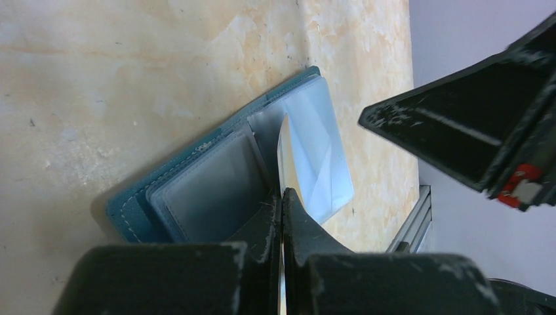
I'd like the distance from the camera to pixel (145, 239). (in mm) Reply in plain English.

It's about 105 mm away.

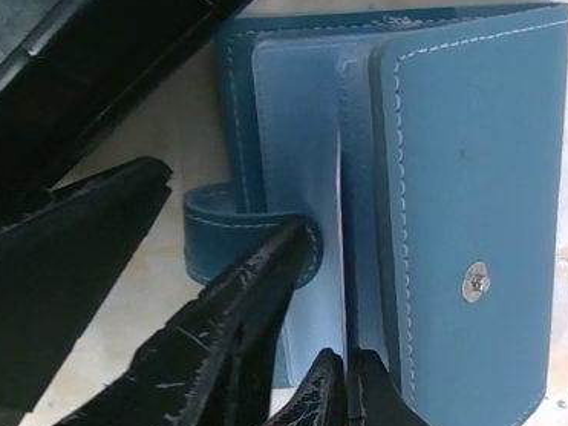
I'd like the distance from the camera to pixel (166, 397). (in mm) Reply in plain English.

It's about 103 mm away.

